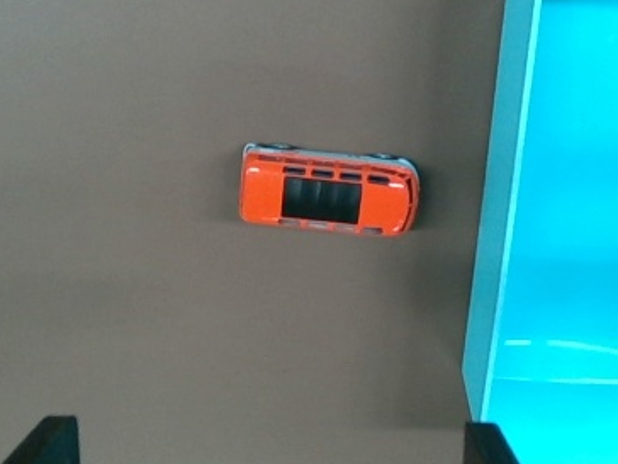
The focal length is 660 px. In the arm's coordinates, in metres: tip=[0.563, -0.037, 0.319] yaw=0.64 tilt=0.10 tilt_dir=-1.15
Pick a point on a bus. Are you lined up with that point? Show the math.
Bus: pixel (331, 192)
Where the gripper would land: (308, 199)
Offset right in the picture ≈ 0.015 m
Offset up in the picture ≈ 0.005 m
Picture right, in the arm's axes = (cos(yaw), sin(yaw)) = (cos(0.64), sin(0.64)) = (0.802, 0.597)
Picture up, in the arm's axes = (-sin(yaw), cos(yaw)) = (-0.597, 0.802)
Move = offset right × picture right + offset up × picture up = 0.015 × (0.802, 0.597) + 0.005 × (-0.597, 0.802) = (0.009, 0.013) m
Goal = tip + move = (0.563, -0.037) + (0.009, 0.013) = (0.572, -0.024) m
Length of the move = √(0.009² + 0.013²) = 0.016 m
Lined up (within 0.02 m)? 0.016 < 0.02, so yes
